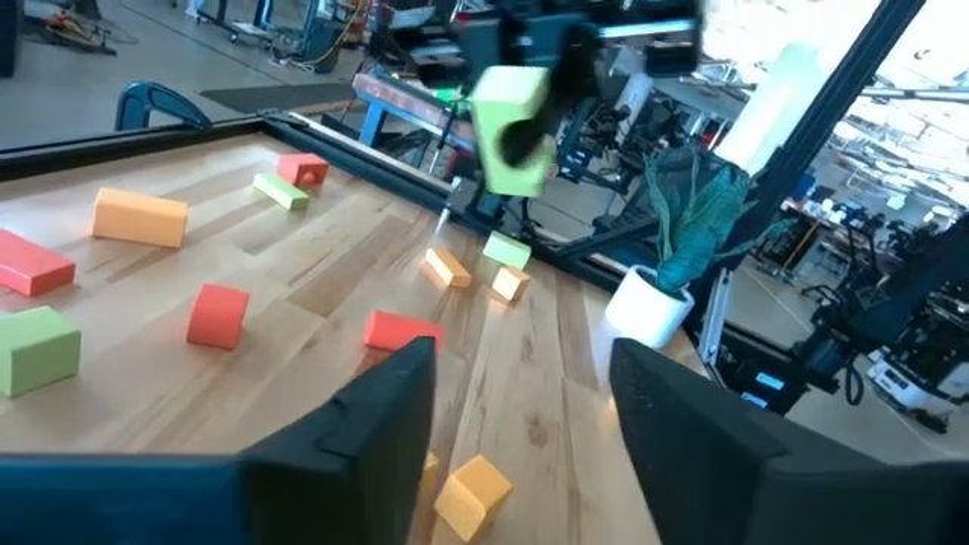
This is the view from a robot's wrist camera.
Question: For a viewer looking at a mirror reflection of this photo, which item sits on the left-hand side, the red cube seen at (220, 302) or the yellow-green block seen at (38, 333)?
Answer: The red cube.

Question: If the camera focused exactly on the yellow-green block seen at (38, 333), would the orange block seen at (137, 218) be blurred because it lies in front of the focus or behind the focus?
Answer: Behind the focus.

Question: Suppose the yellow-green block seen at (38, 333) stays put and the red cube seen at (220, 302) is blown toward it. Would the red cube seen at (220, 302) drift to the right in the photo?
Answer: No.

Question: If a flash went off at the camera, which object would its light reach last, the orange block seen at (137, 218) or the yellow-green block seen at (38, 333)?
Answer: The orange block.

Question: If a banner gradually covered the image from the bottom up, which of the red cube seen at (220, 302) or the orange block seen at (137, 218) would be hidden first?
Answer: The red cube.

